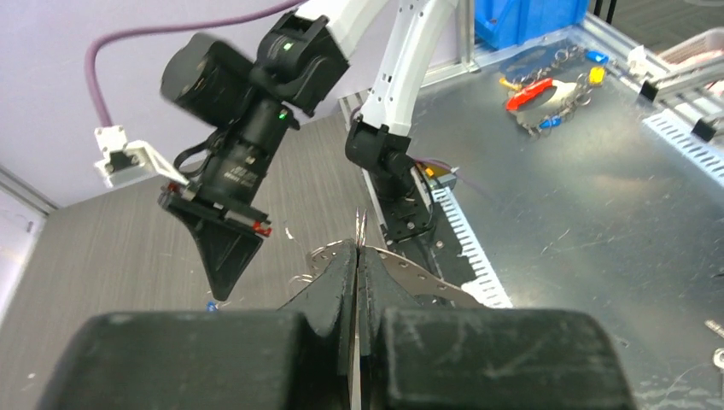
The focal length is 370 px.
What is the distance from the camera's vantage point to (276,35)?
0.364m

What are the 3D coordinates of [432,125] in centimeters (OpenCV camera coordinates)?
(13.6, -15.7, 71.3)

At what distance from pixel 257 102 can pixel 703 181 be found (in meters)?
0.605

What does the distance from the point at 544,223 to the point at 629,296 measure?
0.137 metres

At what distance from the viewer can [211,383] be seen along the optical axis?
3.1cm

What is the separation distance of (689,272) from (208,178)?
56.0 centimetres

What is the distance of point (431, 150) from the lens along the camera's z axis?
2.207ft

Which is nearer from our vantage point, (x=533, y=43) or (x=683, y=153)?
(x=683, y=153)

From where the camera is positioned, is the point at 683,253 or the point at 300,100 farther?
the point at 683,253

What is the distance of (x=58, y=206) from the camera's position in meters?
0.859

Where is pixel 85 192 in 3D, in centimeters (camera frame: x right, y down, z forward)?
(-63.8, -3.4, 84.4)

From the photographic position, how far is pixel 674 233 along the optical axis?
47.7 cm

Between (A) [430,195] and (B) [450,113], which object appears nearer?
(A) [430,195]

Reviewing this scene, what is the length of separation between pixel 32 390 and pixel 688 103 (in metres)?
1.137

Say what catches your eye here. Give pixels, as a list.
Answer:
- keyring (362, 229)

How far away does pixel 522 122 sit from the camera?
65.4 centimetres

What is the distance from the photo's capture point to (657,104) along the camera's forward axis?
61.5cm

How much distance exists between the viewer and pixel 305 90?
0.346 metres
